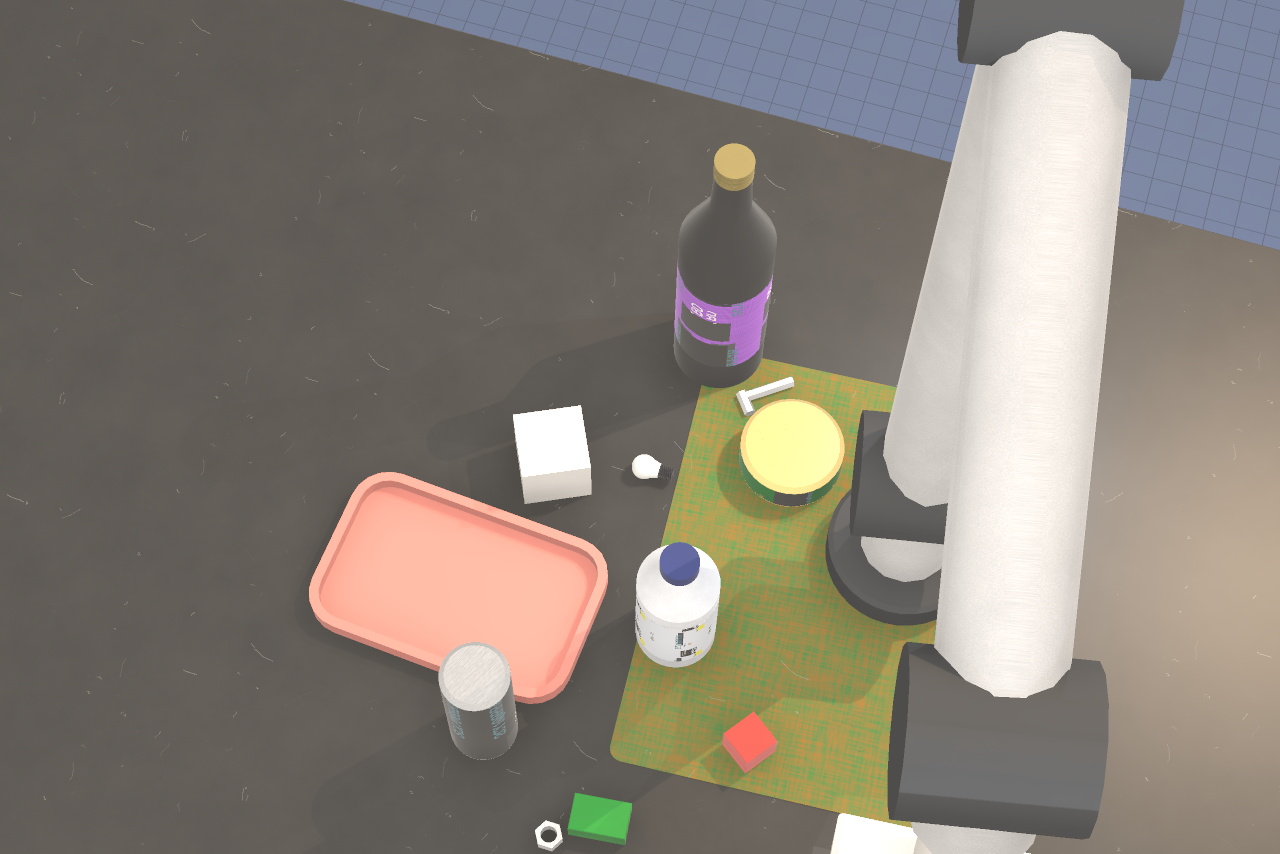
Let me know the depth of the hex key near (761, 392). A rough figure will do. Tell me briefly. -> It's about 187 cm away.
What's the distance to the cube near (552, 454) from the camera position? A rough figure will do. Tell me briefly. -> Estimated at 179 cm.
What's the distance from my viewpoint to the bulb near (651, 468)? A rough figure will do. Tell me briefly. -> Estimated at 183 cm.
Estimate the distance between the camera and the tray near (458, 582). A rough figure will do. Tell me briefly. -> Approximately 180 cm.
